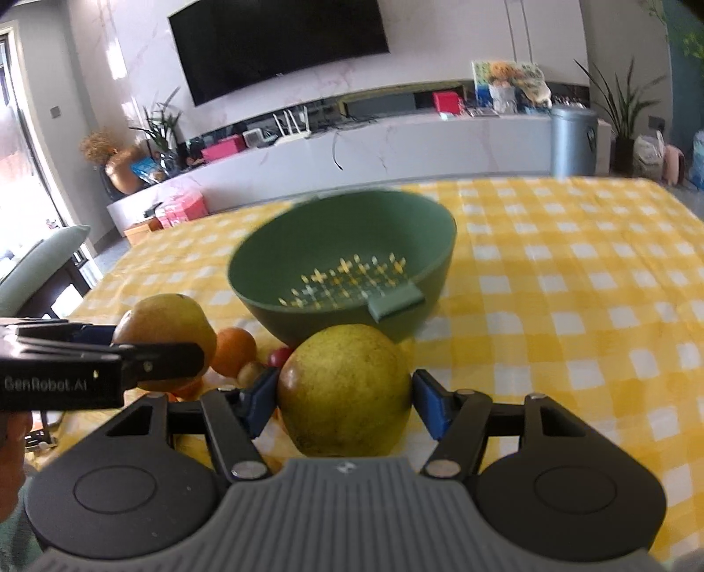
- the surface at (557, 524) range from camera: 3.5 centimetres
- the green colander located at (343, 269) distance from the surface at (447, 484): 33.0 centimetres
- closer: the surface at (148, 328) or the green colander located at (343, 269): the surface at (148, 328)
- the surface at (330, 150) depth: 159.7 centimetres
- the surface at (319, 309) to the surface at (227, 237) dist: 39.7 centimetres
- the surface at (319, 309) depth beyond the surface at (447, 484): 14.8 centimetres
